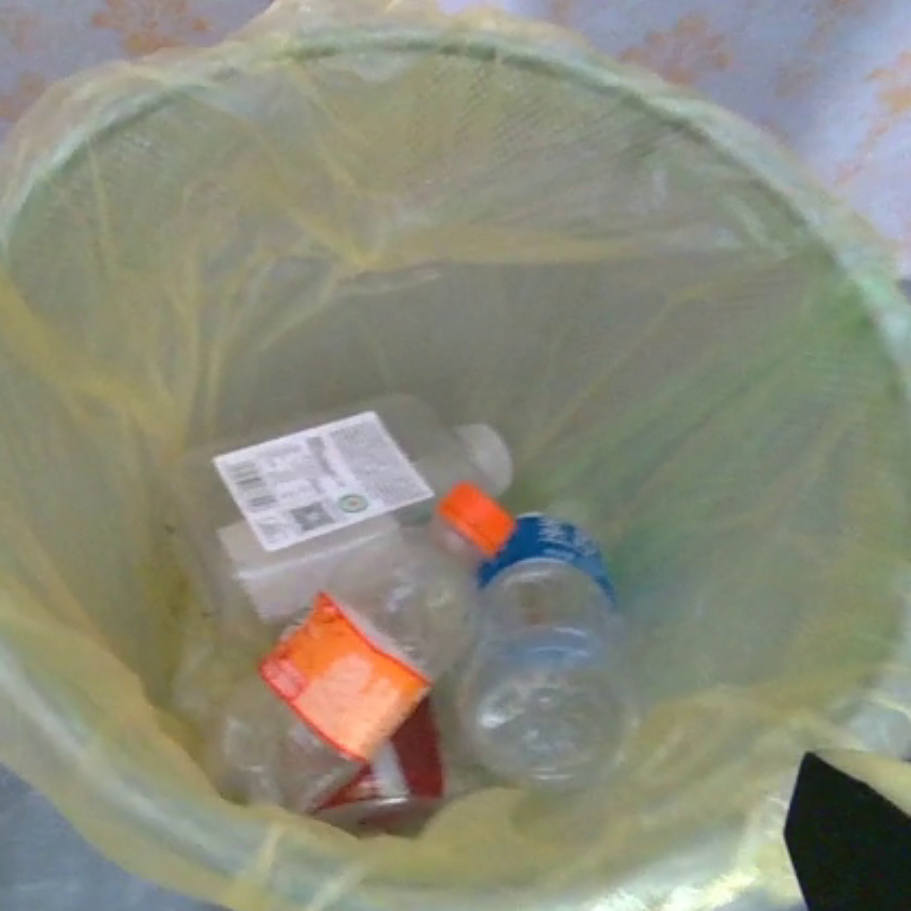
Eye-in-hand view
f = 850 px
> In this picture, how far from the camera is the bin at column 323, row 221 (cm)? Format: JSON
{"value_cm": 32.1}
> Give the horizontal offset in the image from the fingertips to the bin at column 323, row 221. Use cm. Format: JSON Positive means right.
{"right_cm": -1.7}
